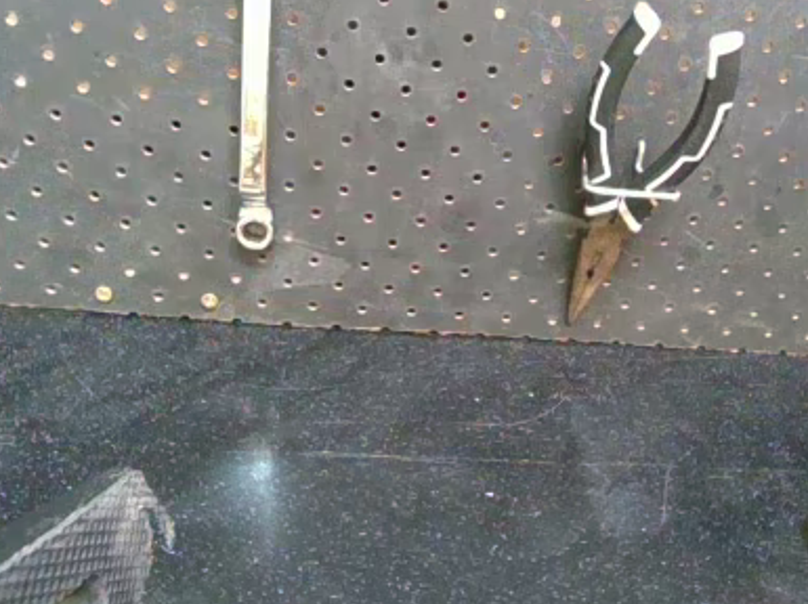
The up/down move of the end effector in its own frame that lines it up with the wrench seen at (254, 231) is 0.07 m down.
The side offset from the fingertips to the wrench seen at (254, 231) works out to 0.12 m left.
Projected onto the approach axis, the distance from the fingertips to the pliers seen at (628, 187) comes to 0.23 m.
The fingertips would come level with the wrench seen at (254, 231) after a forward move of 0.23 m.
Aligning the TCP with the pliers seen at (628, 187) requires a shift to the right.
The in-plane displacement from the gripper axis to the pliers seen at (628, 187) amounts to 0.06 m right and 0.04 m down.
